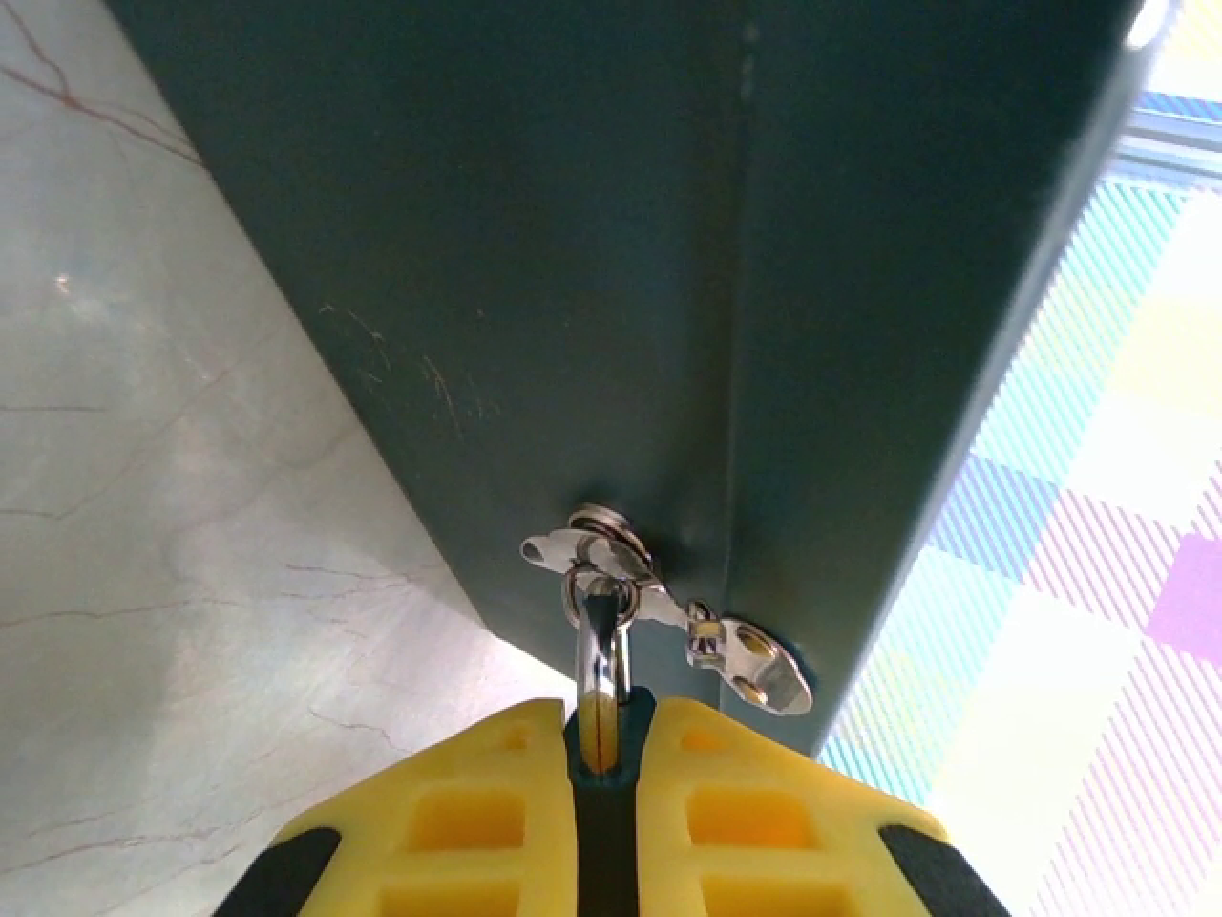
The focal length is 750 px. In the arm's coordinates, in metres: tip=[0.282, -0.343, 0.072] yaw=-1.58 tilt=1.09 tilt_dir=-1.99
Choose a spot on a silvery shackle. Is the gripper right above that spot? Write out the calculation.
Silvery shackle: pixel (598, 650)
Where the gripper would land: (301, 574)
Offset right in the image ≈ 0.005 m
Offset up in the image ≈ 0.012 m (measured parallel to the ground, though from here the point appears below the landing spot)
Image right, in the arm's axes = (cos(yaw), sin(yaw)) = (cos(-1.58), sin(-1.58)) = (-0.009, -1.000)
Image up, in the arm's axes = (-sin(yaw), cos(yaw)) = (1.000, -0.009)
Move = offset right · image right + offset up · image up = 0.005 · (-0.009, -1.000) + 0.012 · (1.000, -0.009) = (0.012, -0.005) m
Goal = tip + move = (0.282, -0.343) + (0.012, -0.005) = (0.294, -0.348) m
Distance to move = √(0.012² + (-0.005)²) = 0.013 m
Lined up (within 0.02 m)? 0.013 < 0.02, so yes
